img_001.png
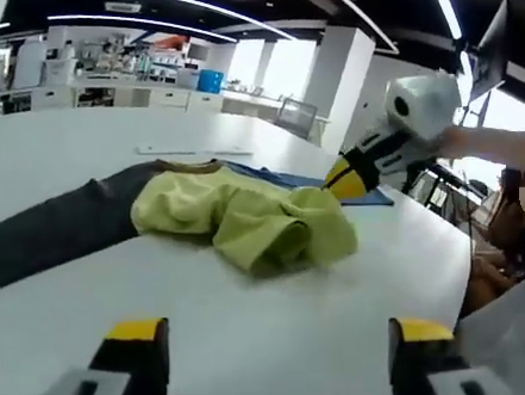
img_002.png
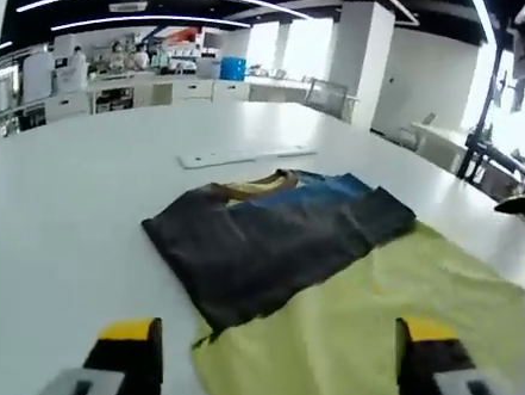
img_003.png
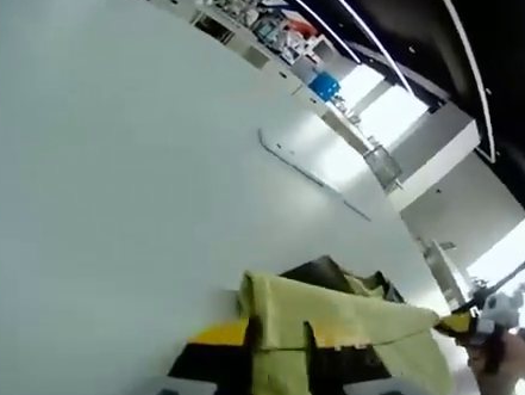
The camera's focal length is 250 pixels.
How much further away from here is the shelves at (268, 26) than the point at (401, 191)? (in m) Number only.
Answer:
0.816
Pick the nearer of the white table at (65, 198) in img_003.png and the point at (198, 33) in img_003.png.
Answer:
white table at (65, 198) in img_003.png
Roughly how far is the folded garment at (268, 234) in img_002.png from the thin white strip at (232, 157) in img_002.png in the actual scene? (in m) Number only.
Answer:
0.234
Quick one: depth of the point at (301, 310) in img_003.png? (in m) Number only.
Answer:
0.140
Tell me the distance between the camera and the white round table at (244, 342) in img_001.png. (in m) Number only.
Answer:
0.177
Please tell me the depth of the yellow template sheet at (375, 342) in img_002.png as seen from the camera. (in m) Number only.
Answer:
0.161
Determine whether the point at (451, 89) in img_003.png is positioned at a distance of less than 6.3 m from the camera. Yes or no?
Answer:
yes
